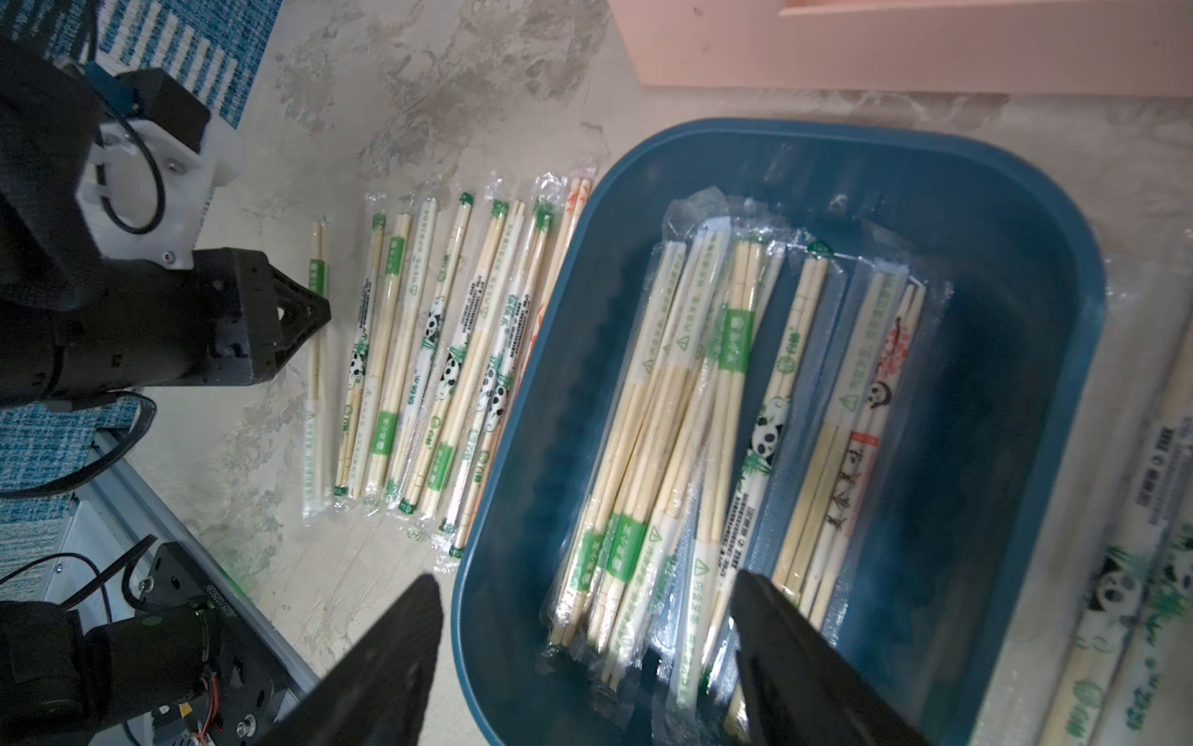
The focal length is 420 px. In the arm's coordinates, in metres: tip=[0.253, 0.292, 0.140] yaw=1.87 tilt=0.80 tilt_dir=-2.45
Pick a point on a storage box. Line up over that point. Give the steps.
Storage box: pixel (1033, 309)
Spot straight below the gripper: (678, 549)
Gap right in the picture ≈ 0.119 m
Gap up in the picture ≈ 0.074 m
Picture right, in the arm's axes = (cos(yaw), sin(yaw)) = (cos(1.87), sin(1.87)) = (-0.295, 0.956)
Picture up, in the arm's axes = (-sin(yaw), cos(yaw)) = (-0.956, -0.295)
Move = gap right × picture right + gap up × picture up = 0.119 × (-0.295, 0.956) + 0.074 × (-0.956, -0.295) = (-0.106, 0.092) m
Goal = tip + move = (0.253, 0.292) + (-0.106, 0.092) = (0.147, 0.384) m
Length of the move = √((-0.106)² + 0.092²) = 0.140 m
Lined up before the move (within 0.02 m)? 0.140 ≥ 0.02, so no
